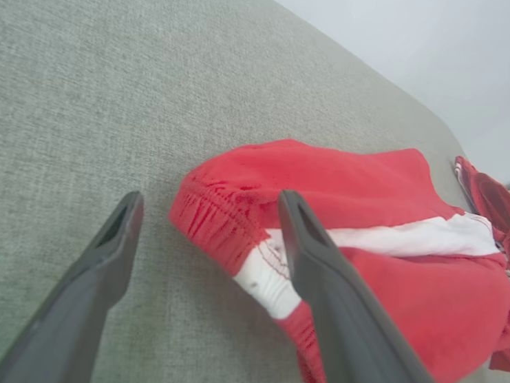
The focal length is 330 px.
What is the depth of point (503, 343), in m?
0.196
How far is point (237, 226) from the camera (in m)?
0.113
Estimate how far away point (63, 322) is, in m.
0.068
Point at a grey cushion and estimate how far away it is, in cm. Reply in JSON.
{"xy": [15, 69], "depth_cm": 13.8}
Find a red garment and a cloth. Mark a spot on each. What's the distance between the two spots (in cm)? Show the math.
Red garment: at (418, 247), depth ≈ 17.2 cm
Cloth: at (492, 200), depth ≈ 40.2 cm
Gap in the image plane ≈ 24.4 cm
Depth gap = 40.2 - 17.2 = 23.0 cm
Distance = √(gap in the image plane² + depth gap²) = √(24.4² + 23.0²) = 33.5 cm
